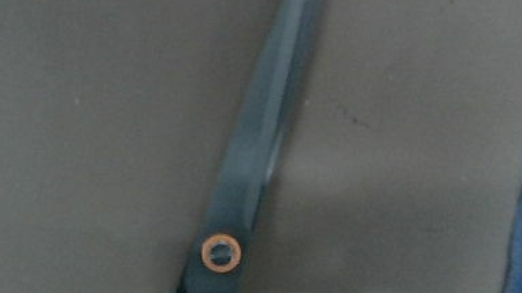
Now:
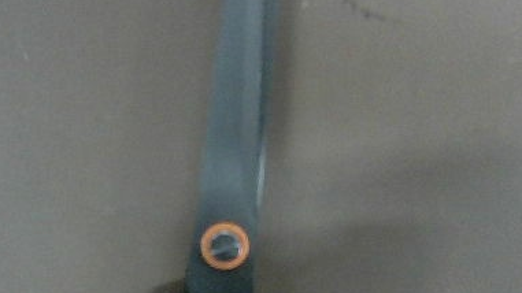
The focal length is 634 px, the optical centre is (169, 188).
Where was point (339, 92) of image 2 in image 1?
[321, 176]
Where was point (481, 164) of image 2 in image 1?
[425, 256]
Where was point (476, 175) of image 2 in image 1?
[419, 264]
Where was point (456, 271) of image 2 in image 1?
out of view
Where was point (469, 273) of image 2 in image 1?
out of view
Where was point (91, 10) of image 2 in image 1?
[136, 72]
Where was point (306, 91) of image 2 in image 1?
[295, 170]
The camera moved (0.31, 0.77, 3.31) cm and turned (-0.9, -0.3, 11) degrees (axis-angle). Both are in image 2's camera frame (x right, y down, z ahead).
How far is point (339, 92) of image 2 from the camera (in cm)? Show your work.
Match in image 1: (321, 176)
Lens distortion: small
With the camera's turn undone = (321, 176) rotated by (0.9, 0.3, -11) degrees = (319, 137)
Parallax in y = 137 - 92 = 45 px
Pixels from centre = 137 - 188 = -51 px
Depth = (focal length * move down - pixels from centre * move ahead) / parallax = (634 * 0.77 - (-51) * 3.31) / 45 = (488.18 - (-168.81)) / 45 = 656.99 / 45 = 14.6 cm
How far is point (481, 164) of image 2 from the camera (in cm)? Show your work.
Match in image 1: (425, 256)
Lens distortion: small
With the camera's turn undone = (425, 256) rotated by (0.9, 0.3, -11) degrees = (436, 196)
Parallax in x = 436 - 481 = -45 px
Pixels from centre = 436 - 169 = 267 px
Depth = (focal length * move right - pixels from centre * move ahead) / parallax = (634 * 0.31 - 267 * 3.31) / (-45) = (196.54 - 883.77) / (-45) = -687.23 / (-45) = 15.3 cm
